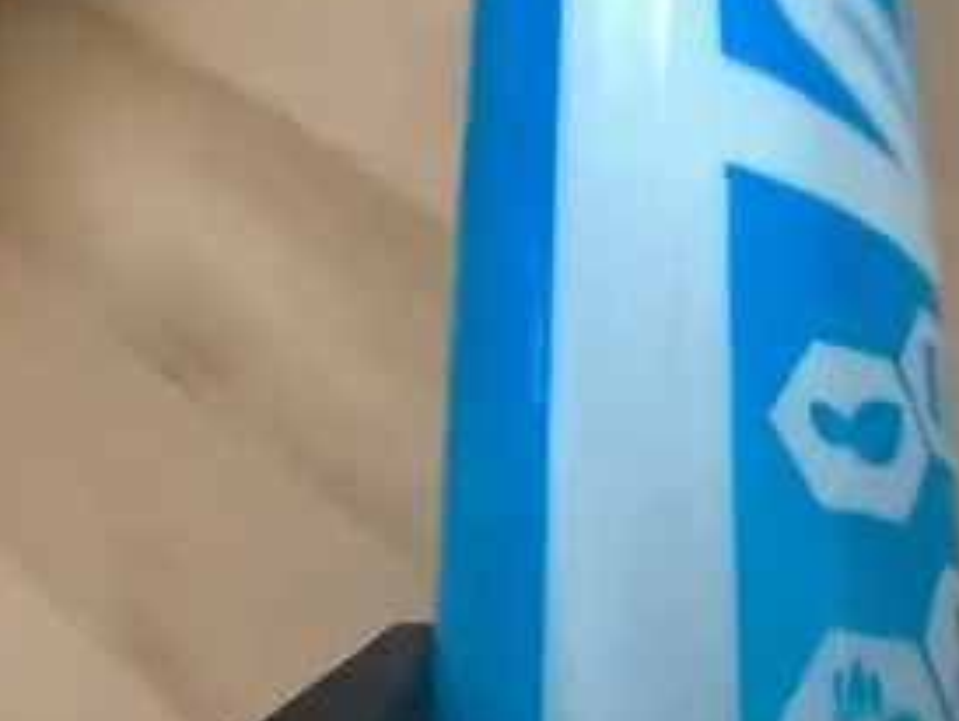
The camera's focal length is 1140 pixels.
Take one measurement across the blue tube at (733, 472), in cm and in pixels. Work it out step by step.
True size ≈ 4.0 cm
Endpoints: (449, 472), (957, 472)
Size in pixels = 957 − 449 = 508 px
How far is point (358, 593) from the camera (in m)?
0.185
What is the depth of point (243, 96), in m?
0.198
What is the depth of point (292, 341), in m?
0.192
